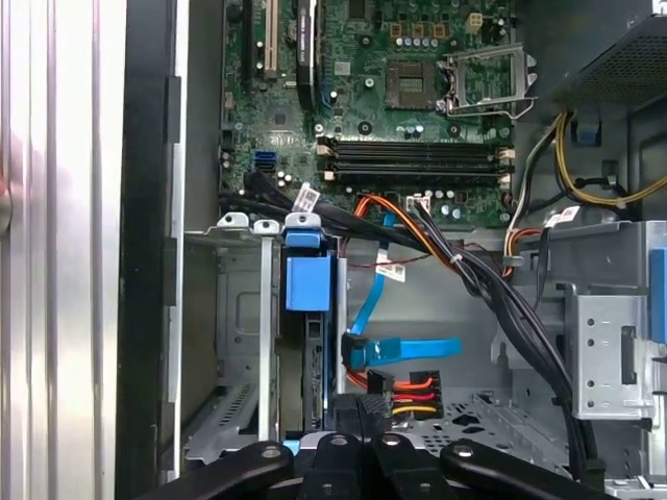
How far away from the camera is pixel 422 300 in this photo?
0.36 meters

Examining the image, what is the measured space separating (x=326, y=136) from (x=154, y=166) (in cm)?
16.7

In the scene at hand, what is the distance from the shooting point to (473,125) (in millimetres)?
347

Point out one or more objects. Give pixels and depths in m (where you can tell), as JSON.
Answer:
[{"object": "black plug", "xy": [380, 380], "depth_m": 0.180}, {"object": "blue flat wire", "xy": [412, 349]}]

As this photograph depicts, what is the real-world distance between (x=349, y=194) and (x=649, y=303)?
21.2 centimetres

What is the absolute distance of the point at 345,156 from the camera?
33.4cm

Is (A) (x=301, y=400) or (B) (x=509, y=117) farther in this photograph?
(B) (x=509, y=117)

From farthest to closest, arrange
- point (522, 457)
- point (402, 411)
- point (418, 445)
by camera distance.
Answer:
point (522, 457) > point (402, 411) > point (418, 445)

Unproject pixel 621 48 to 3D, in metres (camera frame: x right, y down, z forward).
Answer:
(0.170, -0.121, 0.239)

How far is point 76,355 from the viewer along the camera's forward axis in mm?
356

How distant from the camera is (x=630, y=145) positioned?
354 mm

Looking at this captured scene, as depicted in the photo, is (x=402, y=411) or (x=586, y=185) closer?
(x=402, y=411)

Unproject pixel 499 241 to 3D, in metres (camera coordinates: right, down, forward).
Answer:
(0.144, -0.011, 0.351)

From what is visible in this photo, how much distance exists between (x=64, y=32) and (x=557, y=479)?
0.46 meters

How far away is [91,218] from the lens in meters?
0.36

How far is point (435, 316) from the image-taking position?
35.9cm

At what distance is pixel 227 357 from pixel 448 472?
273 mm

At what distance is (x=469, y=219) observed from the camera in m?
0.34
